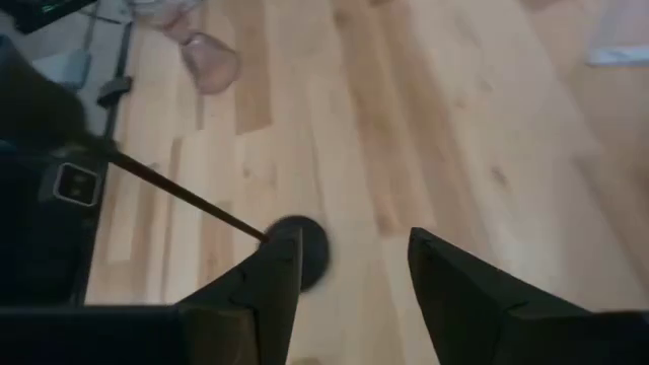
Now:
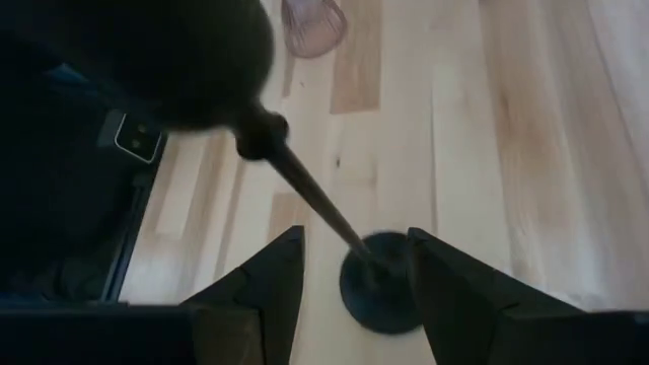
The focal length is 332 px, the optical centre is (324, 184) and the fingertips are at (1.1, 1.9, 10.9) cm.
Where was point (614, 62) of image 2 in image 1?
[431, 63]
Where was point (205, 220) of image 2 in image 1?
[147, 245]
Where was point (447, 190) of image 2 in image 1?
[328, 175]
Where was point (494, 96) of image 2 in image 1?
[353, 99]
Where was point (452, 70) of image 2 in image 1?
[322, 83]
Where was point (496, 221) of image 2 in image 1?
[363, 191]
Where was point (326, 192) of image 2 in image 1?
[239, 198]
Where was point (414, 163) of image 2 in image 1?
[302, 161]
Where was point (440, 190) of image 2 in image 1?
[323, 176]
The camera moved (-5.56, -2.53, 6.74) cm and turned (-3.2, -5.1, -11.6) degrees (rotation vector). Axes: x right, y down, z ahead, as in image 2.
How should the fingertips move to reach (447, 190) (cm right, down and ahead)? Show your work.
Match in image 1: (328, 175)
Lens distortion: small
Corrected for the turn = (328, 175) rotated by (3.2, 5.1, 11.6) degrees = (361, 160)
Shift in x = 361 - 447 = -86 px
Pixels from centre = 361 - 324 = 37 px
Depth = (focal length * move right - pixels from centre * move ahead) / shift = (332 * (-5.56) - 37 * 6.74) / (-86) = (-1845.92 - 249.38) / (-86) = -2095.3 / (-86) = 24.4 cm
Right of the camera = (x - centre x) * depth / focal length = (447 - 324) * 24.4 / 332 = 9.0 cm
Down from the camera = (y - centre y) * depth / focal length = (190 - 184) * 24.4 / 332 = 0.4 cm
From the fingertips = (right, down, depth) - fingertips = (9.0, 0.4, 24.4) - (1.1, 1.9, 10.9) = (7.9, -1.5, 13.5) cm
Is that point where the fingertips would close? no
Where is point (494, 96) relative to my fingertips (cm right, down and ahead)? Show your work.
Match in image 1: (353, 99)
Lens distortion: small
Corrected for the turn = (353, 99) rotated by (3.2, 5.1, 11.6) degrees = (403, 89)
Shift in x = 403 - 494 = -91 px
Pixels from centre = 403 - 324 = 79 px
Depth = (focal length * move right - pixels from centre * move ahead) / shift = (332 * (-5.56) - 79 * 6.74) / (-91) = (-1845.92 - 532.46) / (-91) = -2378.38 / (-91) = 26.1 cm
Right of the camera = (x - centre x) * depth / focal length = (494 - 324) * 26.1 / 332 = 13.4 cm
Down from the camera = (y - centre y) * depth / focal length = (96 - 184) * 26.1 / 332 = -6.9 cm
From the fingertips = (right, down, depth) - fingertips = (13.4, -6.9, 26.1) - (1.1, 1.9, 10.9) = (12.3, -8.8, 15.2) cm
Is that point where the fingertips would close? no
